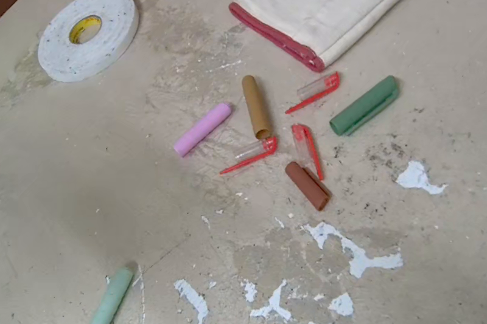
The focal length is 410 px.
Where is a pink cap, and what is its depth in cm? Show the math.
Location: (221, 112)
Edges: (176, 151), (229, 104)
Apparent size = √((229 - 176)² + (151 - 104)²) = 71 px
Real size ≈ 5.8 cm
Distance from the camera = focal length × real size / apparent size = 410 × 5.8 / 71 = 33.5 cm
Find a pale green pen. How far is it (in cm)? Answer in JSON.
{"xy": [120, 281], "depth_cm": 30.6}
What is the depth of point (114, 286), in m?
0.30
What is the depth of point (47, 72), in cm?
44.6
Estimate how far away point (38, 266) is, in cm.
34.9
